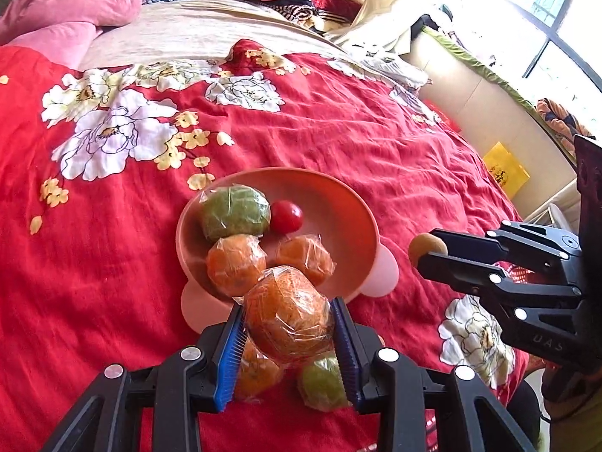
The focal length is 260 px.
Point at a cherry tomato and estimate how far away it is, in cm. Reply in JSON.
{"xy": [286, 216], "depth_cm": 20.6}
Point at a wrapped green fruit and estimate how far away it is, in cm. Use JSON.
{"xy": [235, 215], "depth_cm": 18.1}
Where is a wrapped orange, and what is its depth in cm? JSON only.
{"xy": [286, 316], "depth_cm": 9.4}
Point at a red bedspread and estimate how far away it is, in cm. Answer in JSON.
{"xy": [75, 269], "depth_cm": 14.4}
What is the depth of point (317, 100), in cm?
34.8
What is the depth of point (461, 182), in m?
0.327
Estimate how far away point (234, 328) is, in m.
0.095
